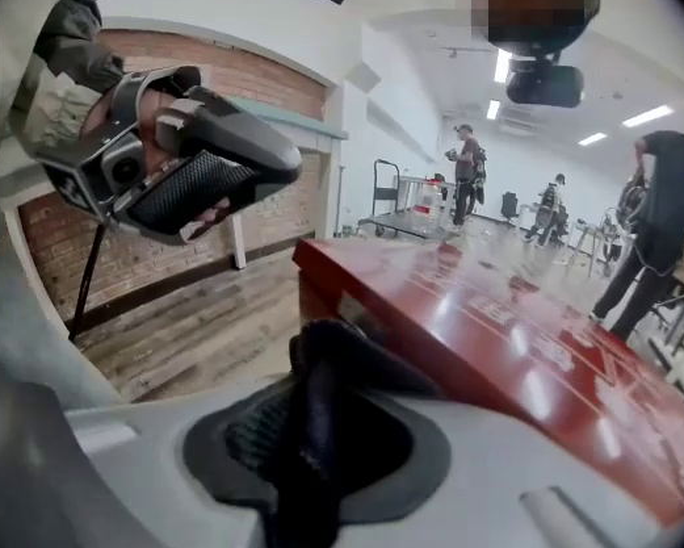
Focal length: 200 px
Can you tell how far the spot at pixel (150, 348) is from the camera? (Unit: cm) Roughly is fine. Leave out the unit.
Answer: 56
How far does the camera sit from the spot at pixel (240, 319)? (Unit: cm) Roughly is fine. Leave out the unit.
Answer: 81
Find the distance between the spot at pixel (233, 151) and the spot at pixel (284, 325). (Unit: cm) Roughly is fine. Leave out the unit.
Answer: 79
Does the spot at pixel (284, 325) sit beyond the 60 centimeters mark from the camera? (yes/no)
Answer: Yes
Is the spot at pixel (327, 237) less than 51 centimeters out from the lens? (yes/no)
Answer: No
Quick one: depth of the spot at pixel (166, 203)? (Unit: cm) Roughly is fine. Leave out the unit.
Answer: 10
